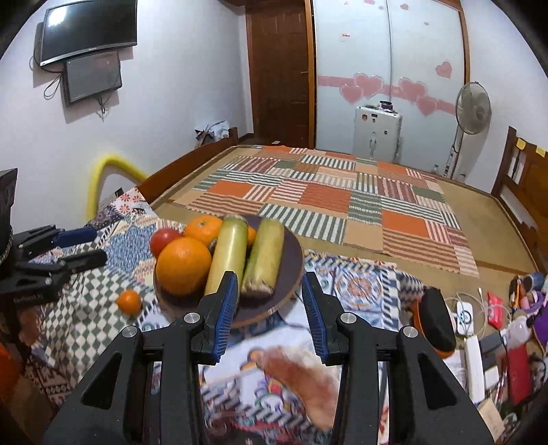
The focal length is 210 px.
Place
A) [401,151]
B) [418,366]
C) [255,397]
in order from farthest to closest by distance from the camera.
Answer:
[401,151]
[255,397]
[418,366]

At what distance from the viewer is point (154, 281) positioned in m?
0.234

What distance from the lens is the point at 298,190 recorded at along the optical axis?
2.731 ft

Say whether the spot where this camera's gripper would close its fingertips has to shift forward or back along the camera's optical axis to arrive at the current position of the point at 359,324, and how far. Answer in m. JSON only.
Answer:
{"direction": "back", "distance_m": 0.060}

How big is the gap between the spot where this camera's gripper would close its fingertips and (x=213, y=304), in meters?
0.049

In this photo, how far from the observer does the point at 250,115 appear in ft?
8.630

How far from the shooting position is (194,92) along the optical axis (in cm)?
163.4

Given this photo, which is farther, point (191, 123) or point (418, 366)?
point (191, 123)

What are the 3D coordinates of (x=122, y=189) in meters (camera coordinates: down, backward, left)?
(-0.267, -1.221, 1.020)

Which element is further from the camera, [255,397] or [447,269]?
[447,269]

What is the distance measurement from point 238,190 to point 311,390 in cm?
79.2

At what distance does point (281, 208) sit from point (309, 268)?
474mm

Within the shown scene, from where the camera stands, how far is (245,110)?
259.3 cm

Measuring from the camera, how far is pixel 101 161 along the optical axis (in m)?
1.001

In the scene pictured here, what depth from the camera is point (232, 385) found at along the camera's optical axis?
0.159m

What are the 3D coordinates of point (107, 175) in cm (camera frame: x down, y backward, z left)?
(-34.2, -107.4, 105.3)

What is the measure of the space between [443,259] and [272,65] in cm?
270.5

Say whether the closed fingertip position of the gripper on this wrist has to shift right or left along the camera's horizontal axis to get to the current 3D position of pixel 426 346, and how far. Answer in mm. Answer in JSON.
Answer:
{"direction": "right", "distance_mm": 56}

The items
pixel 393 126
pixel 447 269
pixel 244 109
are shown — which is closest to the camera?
pixel 447 269

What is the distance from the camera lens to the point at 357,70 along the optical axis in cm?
138.9

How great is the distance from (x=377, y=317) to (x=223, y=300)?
0.654 ft

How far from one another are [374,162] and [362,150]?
1.699 feet

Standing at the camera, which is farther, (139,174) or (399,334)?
(139,174)

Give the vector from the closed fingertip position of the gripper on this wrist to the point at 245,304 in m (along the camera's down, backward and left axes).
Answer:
(0.047, -0.090, 0.025)

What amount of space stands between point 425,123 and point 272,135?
1.947 metres

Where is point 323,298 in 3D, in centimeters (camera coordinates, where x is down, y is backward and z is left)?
(3.2, -9.0, -2.5)

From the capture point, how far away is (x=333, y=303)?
3.38 inches
